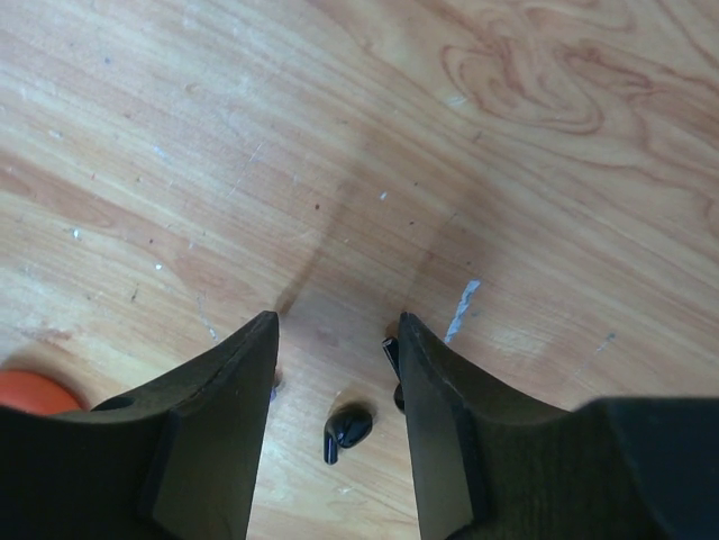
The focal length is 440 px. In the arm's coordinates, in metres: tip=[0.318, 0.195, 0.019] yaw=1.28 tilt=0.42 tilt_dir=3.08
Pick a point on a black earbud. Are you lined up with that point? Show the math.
Black earbud: at (348, 428)
Going straight down, the gripper lands at: (339, 317)
Gap right in the picture ≈ 0.004 m
Gap up in the picture ≈ -0.045 m
Picture right, in the arm's axes = (cos(yaw), sin(yaw)) = (cos(1.28), sin(1.28)) = (0.287, 0.958)
Picture up, in the arm's axes = (-sin(yaw), cos(yaw)) = (-0.958, 0.287)
Move = gap right × picture right + gap up × picture up = 0.004 × (0.287, 0.958) + (-0.045) × (-0.958, 0.287) = (0.044, -0.009) m
New position = tip + move = (0.318, 0.195) + (0.044, -0.009) = (0.362, 0.186) m
Length of the move = √(0.044² + (-0.009)²) = 0.045 m
Lined up (within 0.02 m)? 0.045 ≥ 0.02, so no
